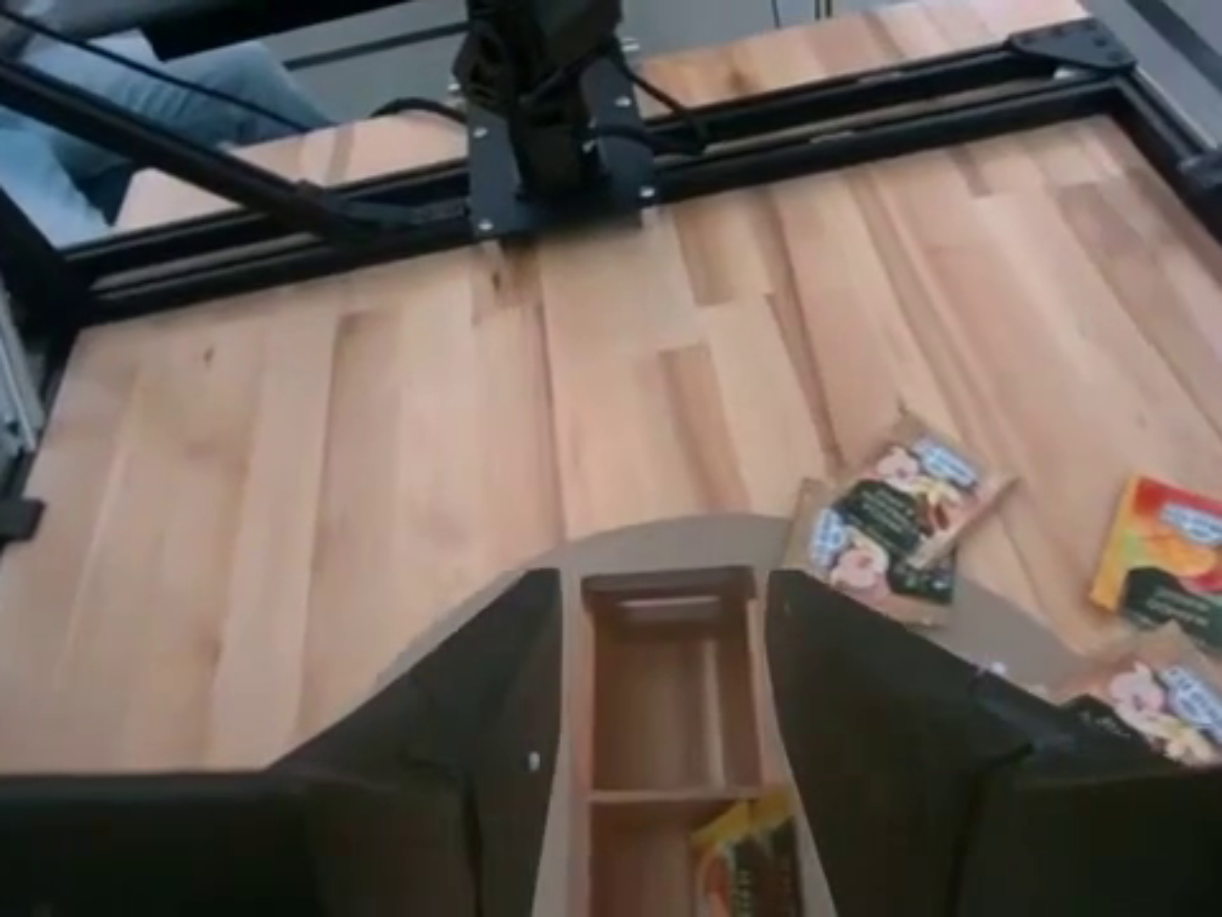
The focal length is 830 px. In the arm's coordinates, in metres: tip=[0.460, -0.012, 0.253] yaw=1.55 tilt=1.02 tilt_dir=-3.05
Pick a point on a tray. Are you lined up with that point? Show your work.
Tray: pixel (665, 701)
Going straight down, the gripper lands: below the picture
Gap right in the picture ≈ -0.023 m
Gap up in the picture ≈ 0.083 m
Picture right, in the arm's axes = (cos(yaw), sin(yaw)) = (cos(1.55), sin(1.55)) = (0.021, 1.000)
Picture up, in the arm's axes = (-sin(yaw), cos(yaw)) = (-1.000, 0.021)
Move = gap right * picture right + gap up * picture up = -0.023 * (0.021, 1.000) + 0.083 * (-1.000, 0.021) = (-0.083, -0.021) m
Goal = tip + move = (0.460, -0.012) + (-0.083, -0.021) = (0.377, -0.033) m
Length of the move = sqrt((-0.083)^2 + (-0.021)^2) = 0.086 m
Lined up (within 0.02 m)? 0.086 >= 0.02, so no
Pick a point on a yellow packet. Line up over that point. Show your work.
Yellow packet: pixel (742, 852)
Going straight down, the gripper lands: below the picture
Gap right in the picture ≈ 0.005 m
Gap up in the picture ≈ 0.013 m
Picture right, in the arm's axes = (cos(yaw), sin(yaw)) = (cos(1.55), sin(1.55)) = (0.021, 1.000)
Picture up, in the arm's axes = (-sin(yaw), cos(yaw)) = (-1.000, 0.021)
Move = gap right * picture right + gap up * picture up = 0.005 * (0.021, 1.000) + 0.013 * (-1.000, 0.021) = (-0.013, 0.005) m
Goal = tip + move = (0.460, -0.012) + (-0.013, 0.005) = (0.447, -0.007) m
Length of the move = sqrt((-0.013)^2 + 0.005^2) = 0.014 m
Lined up before moving (within 0.02 m)? 0.014 < 0.02, so yes
